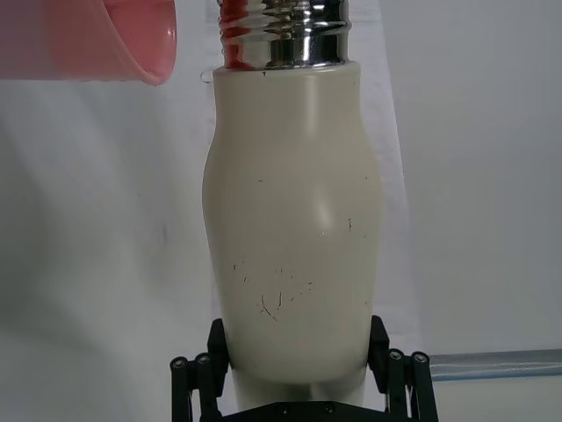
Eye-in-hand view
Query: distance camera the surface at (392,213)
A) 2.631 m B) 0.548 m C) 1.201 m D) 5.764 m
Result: B) 0.548 m
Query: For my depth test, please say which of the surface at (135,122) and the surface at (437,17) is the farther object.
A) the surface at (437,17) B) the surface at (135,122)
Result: A) the surface at (437,17)
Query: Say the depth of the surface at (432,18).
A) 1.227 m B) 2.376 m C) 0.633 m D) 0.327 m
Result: C) 0.633 m
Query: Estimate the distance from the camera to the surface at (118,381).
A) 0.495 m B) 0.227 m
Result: B) 0.227 m
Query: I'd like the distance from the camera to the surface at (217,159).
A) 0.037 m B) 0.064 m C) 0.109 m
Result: C) 0.109 m
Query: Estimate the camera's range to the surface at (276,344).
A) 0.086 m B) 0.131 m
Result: B) 0.131 m
